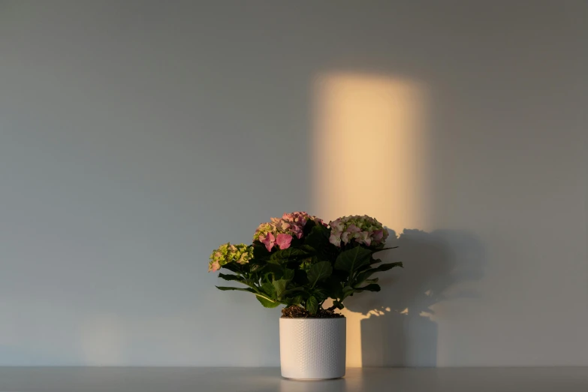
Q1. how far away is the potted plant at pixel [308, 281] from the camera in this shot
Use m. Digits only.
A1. 1.95

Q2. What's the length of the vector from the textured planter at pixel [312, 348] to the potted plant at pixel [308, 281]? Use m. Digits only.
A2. 0.14

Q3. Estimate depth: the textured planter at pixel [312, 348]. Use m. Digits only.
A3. 1.95

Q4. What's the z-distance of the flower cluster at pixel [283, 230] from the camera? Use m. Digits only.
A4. 1.97

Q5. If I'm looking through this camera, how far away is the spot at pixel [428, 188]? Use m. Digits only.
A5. 2.19

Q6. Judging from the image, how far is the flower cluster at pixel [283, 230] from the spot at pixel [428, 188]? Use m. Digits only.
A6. 0.42

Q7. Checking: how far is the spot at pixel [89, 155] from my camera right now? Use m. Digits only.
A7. 2.25

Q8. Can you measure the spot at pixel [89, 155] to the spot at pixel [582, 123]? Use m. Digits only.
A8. 1.19

